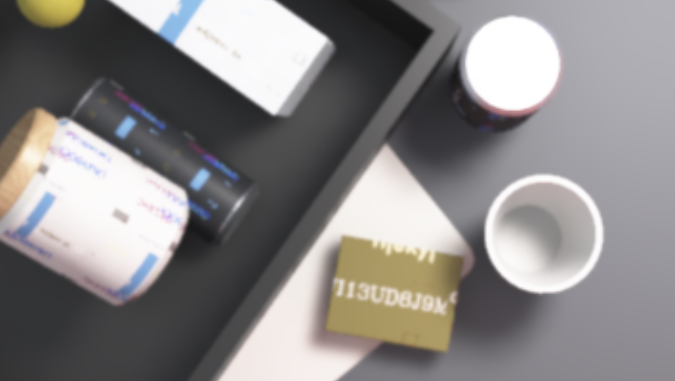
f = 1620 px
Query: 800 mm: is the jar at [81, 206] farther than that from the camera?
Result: yes
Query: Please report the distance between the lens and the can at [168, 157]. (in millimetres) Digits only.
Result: 1093
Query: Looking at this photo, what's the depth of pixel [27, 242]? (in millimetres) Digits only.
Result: 1017
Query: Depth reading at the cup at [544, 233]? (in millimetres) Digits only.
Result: 1140
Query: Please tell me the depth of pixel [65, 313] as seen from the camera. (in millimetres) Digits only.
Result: 1139
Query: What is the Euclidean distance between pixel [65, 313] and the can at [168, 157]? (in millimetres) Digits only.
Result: 141
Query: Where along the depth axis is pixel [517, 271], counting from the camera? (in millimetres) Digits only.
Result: 1124
